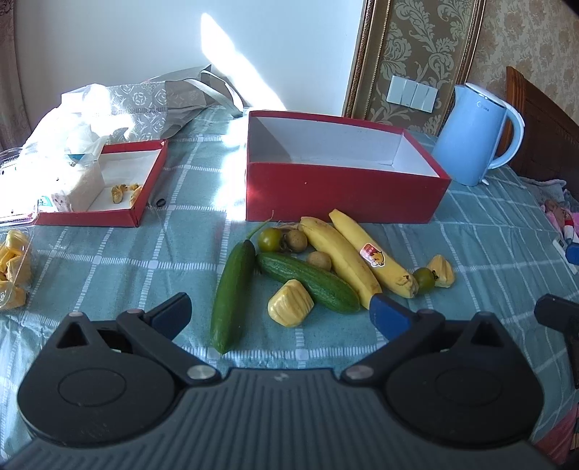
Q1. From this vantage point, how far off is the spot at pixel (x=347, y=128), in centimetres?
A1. 47.1

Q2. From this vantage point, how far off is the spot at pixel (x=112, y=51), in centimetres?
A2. 61.3

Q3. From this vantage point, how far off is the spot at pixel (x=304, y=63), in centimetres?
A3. 71.8

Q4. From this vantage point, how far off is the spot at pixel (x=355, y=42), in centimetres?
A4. 62.0

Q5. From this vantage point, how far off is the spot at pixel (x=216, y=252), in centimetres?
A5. 33.2

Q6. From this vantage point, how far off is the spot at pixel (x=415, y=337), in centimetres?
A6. 7.6

